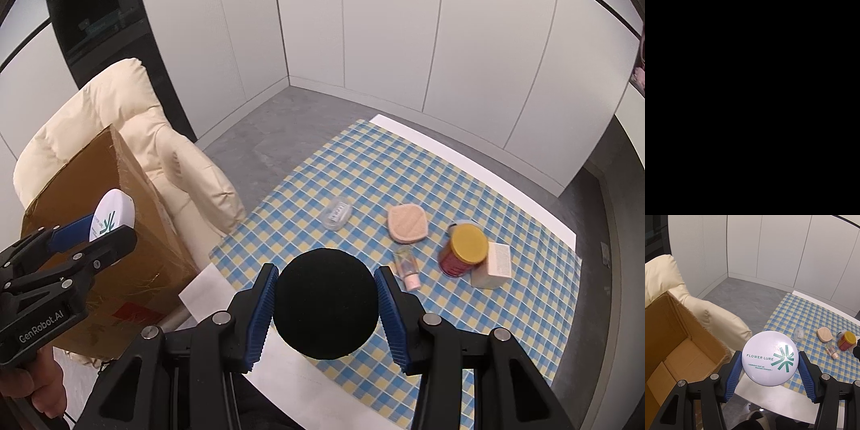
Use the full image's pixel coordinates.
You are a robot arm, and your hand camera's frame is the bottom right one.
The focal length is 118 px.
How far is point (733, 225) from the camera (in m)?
0.925
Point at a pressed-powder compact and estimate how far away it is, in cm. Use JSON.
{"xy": [770, 357], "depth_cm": 10.9}
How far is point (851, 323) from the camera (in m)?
0.498
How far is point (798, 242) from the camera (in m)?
0.921
